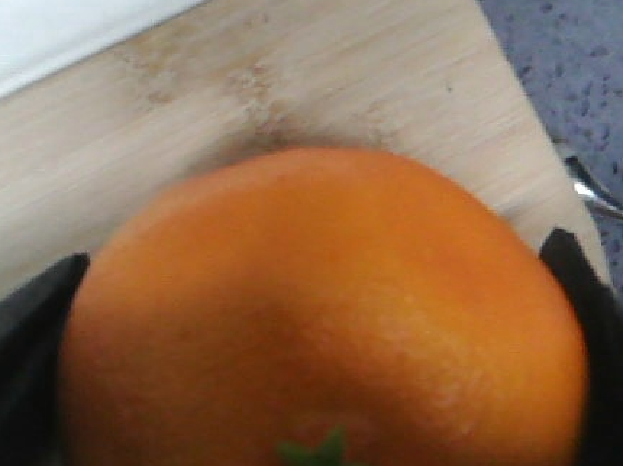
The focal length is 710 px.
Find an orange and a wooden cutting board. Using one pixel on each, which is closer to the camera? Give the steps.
Orange: at (316, 348), depth ≈ 7.7 cm
Wooden cutting board: at (361, 44), depth ≈ 14.8 cm
Compare the depths: 7.7 < 14.8
Answer: orange
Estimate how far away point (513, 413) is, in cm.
7.9
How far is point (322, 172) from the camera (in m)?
0.09
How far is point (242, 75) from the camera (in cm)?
14.5
